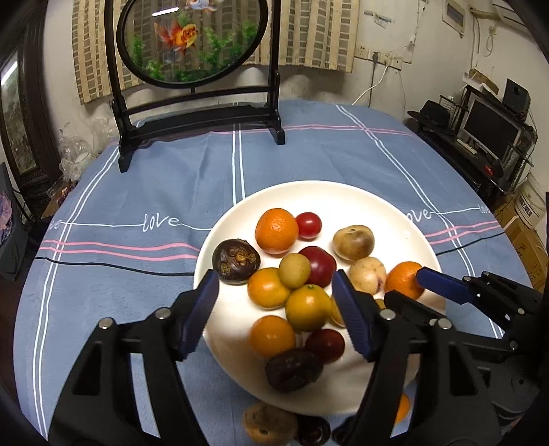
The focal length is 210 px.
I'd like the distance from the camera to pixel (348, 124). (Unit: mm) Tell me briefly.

Measured from the camera, pixel (348, 124) is 469 millimeters away.

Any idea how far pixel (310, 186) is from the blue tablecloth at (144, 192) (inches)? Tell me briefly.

The 3D distance between pixel (310, 186) and the blue tablecloth at (144, 192) comes to 10.1 inches.

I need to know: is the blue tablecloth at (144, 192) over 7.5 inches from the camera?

Yes.

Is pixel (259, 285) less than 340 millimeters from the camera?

Yes.

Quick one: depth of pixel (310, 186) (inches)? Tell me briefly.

Relative to the camera, pixel (310, 186) sits at a depth of 10.5 inches.

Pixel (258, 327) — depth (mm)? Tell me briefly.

Measured from the camera, pixel (258, 327) is 143 millimeters away.

